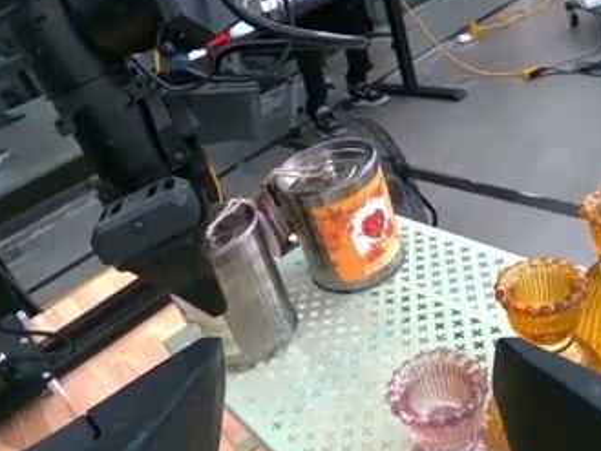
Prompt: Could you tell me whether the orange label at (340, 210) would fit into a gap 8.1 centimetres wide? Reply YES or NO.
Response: YES

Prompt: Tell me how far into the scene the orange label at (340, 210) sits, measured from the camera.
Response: 404 millimetres

